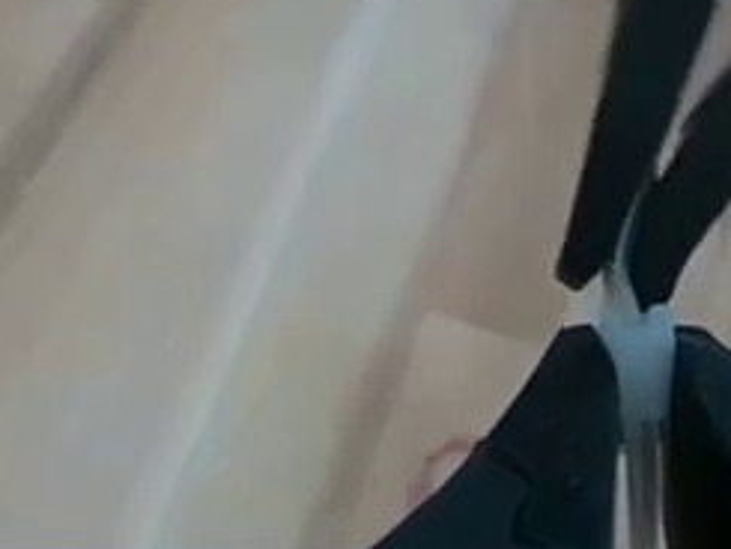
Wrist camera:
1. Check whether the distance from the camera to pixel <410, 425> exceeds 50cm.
No.
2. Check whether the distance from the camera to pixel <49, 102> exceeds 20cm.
Yes.
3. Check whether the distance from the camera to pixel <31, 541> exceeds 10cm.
Yes.
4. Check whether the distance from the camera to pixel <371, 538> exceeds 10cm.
Yes.
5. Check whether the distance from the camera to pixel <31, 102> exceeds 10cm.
Yes.
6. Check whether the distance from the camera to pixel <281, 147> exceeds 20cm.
Yes.
